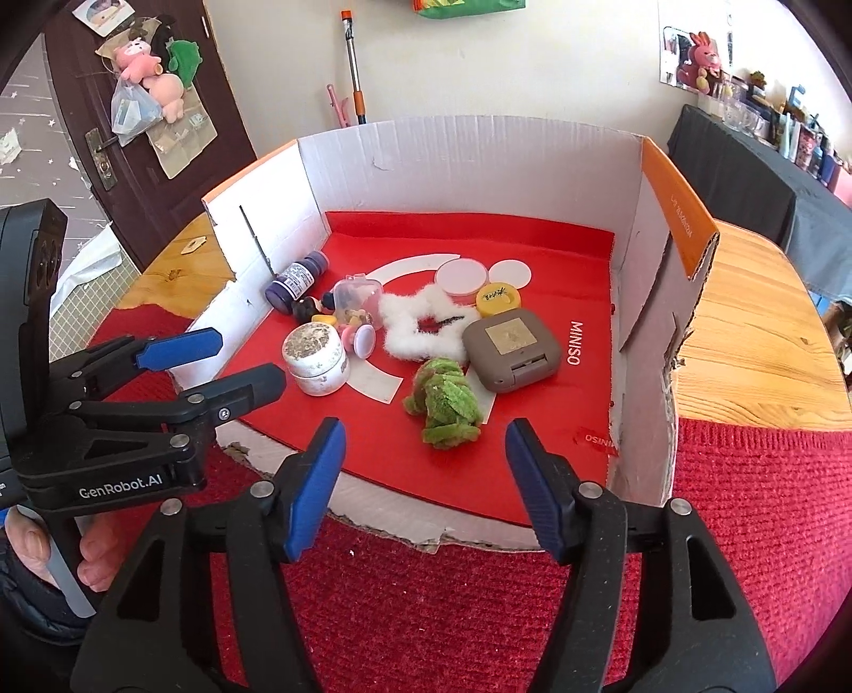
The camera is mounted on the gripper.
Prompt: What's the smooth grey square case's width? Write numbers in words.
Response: Five centimetres

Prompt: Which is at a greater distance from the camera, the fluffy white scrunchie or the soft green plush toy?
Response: The fluffy white scrunchie

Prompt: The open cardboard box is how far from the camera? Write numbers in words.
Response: Twenty-one centimetres

